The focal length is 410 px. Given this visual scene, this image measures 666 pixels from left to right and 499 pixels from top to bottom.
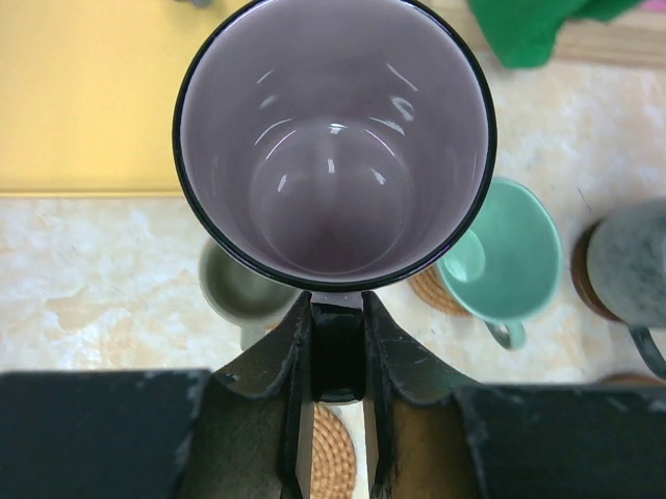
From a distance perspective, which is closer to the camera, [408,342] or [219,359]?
[408,342]

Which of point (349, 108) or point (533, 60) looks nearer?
point (349, 108)

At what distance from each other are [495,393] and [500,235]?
28.7 centimetres

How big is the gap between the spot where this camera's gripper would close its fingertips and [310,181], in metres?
0.054

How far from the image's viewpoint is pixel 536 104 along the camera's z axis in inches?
13.80

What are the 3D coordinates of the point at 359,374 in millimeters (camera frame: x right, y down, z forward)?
(6, 37, 119)

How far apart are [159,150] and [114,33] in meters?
0.100

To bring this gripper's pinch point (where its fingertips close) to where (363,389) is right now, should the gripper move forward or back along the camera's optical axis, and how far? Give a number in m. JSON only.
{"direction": "back", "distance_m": 0.030}

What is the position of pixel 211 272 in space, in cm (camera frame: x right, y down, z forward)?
(-7.8, 1.4, 25.2)

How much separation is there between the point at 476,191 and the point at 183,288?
0.242 metres

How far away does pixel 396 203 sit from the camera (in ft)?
0.564

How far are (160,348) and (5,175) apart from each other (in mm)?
168

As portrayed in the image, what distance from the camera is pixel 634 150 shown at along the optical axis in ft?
1.172

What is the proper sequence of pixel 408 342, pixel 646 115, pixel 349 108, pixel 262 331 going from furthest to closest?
pixel 646 115 → pixel 262 331 → pixel 349 108 → pixel 408 342

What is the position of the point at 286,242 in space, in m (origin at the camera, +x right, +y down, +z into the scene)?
(-0.021, -0.003, 0.169)

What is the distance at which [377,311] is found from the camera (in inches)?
4.70

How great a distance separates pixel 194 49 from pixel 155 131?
0.240ft

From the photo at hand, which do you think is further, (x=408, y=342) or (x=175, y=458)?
(x=408, y=342)

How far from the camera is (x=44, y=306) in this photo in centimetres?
28.6

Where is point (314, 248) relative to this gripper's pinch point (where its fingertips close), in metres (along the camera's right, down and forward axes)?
(-0.011, -0.020, 0.021)

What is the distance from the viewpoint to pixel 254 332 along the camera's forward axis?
247 mm

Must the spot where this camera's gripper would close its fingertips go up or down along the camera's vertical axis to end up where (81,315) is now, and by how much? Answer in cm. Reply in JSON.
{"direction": "down", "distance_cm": 2.8}

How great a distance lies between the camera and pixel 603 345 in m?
0.333

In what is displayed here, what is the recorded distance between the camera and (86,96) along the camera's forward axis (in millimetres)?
303

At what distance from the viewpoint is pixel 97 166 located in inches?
11.75

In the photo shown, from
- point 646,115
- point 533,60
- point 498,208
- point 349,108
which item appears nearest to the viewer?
point 349,108

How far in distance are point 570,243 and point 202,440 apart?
36.6 cm
